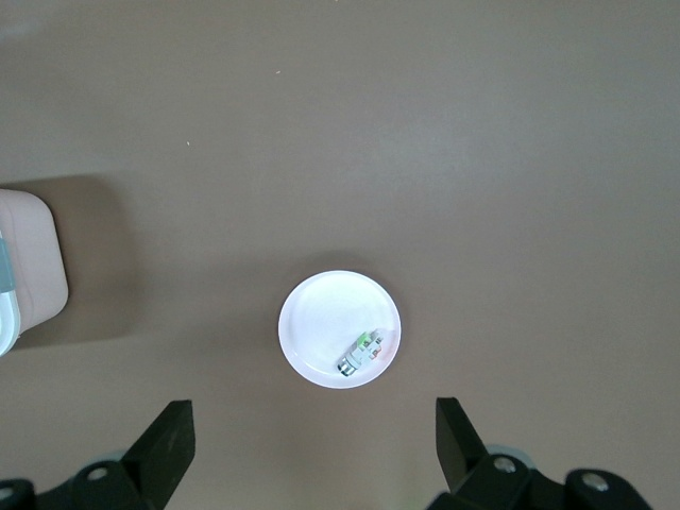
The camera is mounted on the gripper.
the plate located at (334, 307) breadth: 7in
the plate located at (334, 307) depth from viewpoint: 25in
